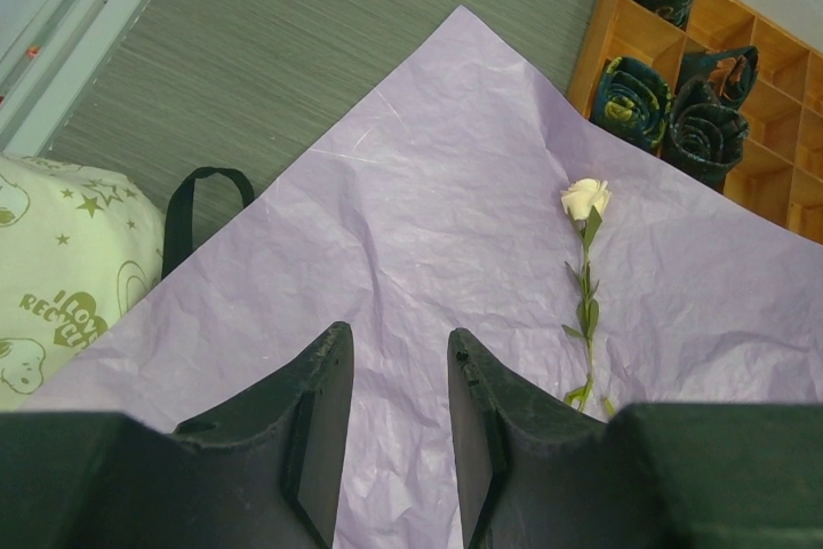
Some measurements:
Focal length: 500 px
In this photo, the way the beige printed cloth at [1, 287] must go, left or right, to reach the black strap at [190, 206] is right.
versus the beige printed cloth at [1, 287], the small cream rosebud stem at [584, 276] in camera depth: farther
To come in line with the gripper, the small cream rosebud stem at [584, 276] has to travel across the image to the left.
